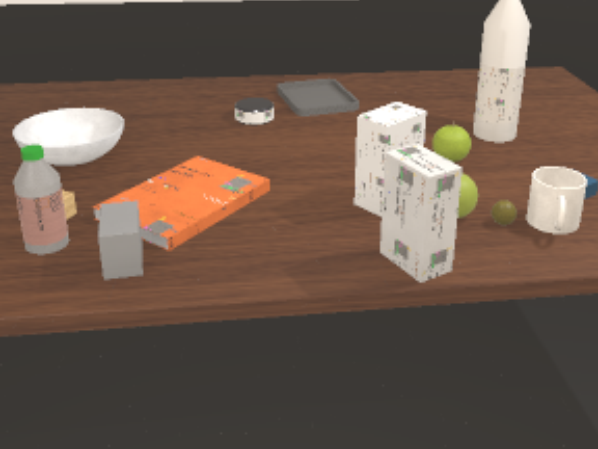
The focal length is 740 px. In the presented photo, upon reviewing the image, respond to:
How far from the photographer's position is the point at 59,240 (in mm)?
1125

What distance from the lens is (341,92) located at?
1733 millimetres

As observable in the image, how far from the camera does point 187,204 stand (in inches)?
47.62

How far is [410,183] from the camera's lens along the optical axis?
1.01m

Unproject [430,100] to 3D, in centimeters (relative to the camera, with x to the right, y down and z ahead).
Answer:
(30.7, -28.9, 170.0)

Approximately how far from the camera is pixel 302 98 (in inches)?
67.00

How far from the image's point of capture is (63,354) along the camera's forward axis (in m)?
1.95

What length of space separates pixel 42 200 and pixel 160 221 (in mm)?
177

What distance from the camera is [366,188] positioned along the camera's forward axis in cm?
122.0

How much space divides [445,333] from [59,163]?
113.2cm

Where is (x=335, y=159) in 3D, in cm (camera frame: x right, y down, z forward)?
(7.0, -12.8, 141.7)

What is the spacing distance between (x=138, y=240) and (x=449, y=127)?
2.106 feet

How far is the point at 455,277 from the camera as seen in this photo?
3.491 feet

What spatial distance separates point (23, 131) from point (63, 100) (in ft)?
0.97

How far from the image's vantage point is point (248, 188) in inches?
49.64

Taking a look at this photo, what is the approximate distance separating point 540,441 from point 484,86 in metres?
0.81

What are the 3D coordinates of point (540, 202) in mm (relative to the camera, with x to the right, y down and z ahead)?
(381, -36, 1160)
